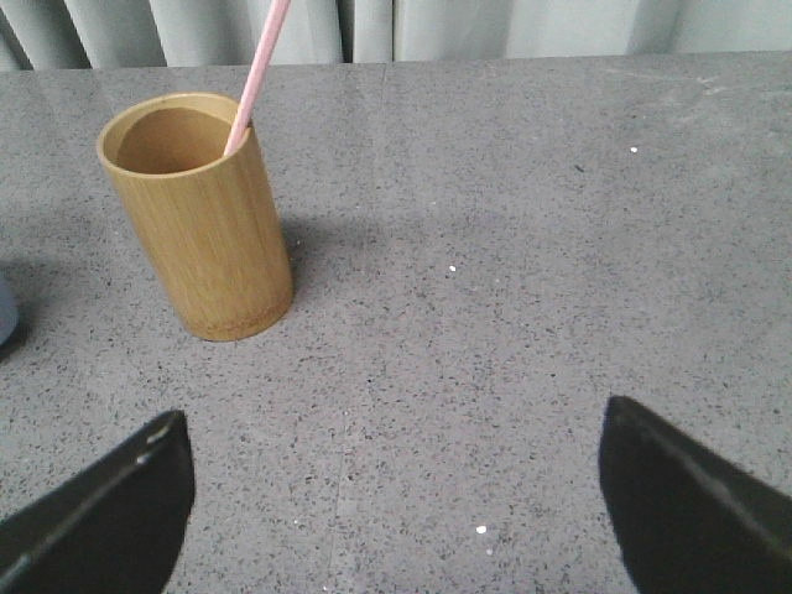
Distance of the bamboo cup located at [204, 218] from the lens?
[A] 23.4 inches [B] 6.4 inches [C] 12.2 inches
C
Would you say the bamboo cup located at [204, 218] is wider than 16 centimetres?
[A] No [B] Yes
A
